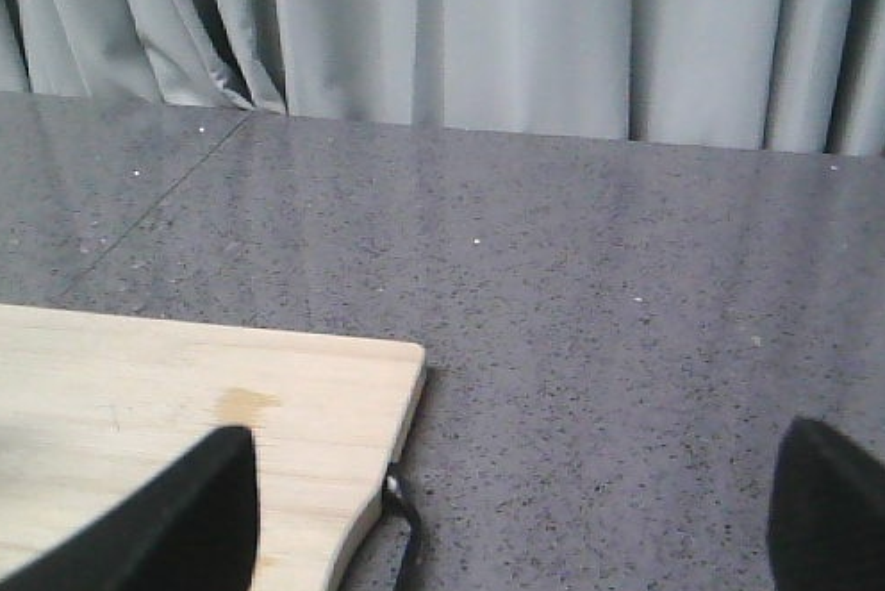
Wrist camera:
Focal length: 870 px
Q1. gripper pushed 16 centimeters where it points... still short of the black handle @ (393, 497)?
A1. yes

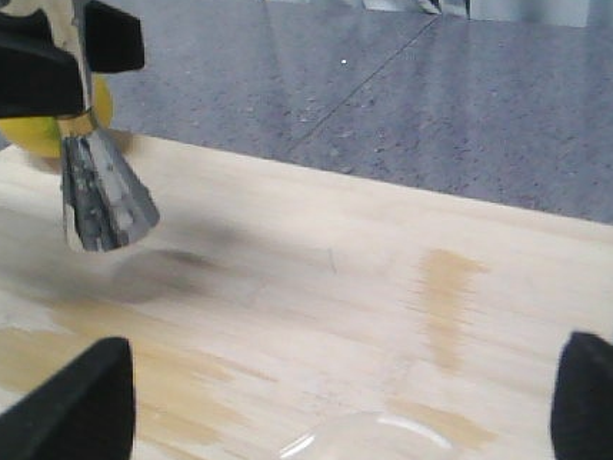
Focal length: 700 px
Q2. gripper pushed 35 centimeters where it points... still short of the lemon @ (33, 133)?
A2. no

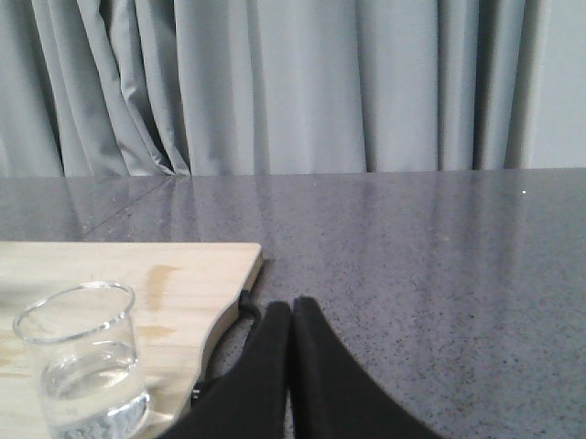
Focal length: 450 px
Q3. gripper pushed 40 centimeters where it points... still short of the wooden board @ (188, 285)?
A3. no

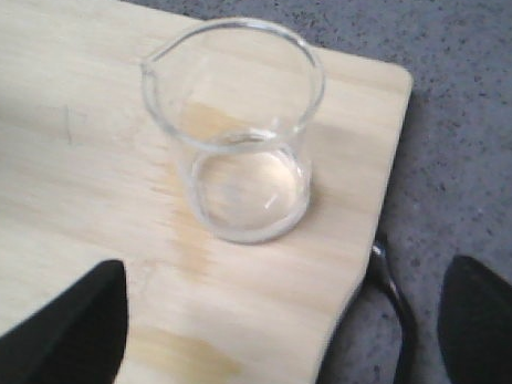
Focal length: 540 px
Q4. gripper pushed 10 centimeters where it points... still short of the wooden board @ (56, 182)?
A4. no

